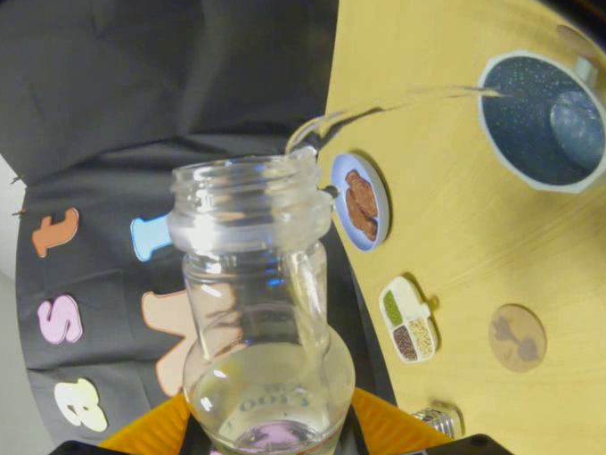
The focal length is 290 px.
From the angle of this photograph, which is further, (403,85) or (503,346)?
(403,85)

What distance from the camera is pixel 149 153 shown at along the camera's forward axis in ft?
3.038

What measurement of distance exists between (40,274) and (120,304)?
1.419ft

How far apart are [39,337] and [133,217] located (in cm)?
62.9

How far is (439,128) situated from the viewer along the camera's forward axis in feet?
0.999

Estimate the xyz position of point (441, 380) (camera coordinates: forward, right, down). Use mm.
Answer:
(366, 229, 265)

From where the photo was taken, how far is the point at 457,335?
33.2 centimetres

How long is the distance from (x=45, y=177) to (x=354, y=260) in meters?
1.259

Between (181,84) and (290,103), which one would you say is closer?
(181,84)

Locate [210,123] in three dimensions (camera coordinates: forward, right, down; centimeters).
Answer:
(95.0, -31.5, -43.7)

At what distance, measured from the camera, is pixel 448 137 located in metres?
0.295

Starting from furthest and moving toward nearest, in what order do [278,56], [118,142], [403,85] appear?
[118,142] > [278,56] > [403,85]

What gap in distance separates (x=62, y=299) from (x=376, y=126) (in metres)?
1.057

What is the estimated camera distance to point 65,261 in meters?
0.770

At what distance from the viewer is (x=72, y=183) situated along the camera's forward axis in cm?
87.0

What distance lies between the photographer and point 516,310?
0.234 m

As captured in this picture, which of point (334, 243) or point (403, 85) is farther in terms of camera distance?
point (334, 243)

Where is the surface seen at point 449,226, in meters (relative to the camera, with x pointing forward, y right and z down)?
(0.333, 0.182, -0.008)

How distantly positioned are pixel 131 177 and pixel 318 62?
0.773 meters

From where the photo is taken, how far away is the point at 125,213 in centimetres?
85.6

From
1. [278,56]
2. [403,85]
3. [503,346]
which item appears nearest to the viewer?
[503,346]

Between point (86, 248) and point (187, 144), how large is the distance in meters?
0.543

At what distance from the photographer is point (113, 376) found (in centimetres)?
62.3
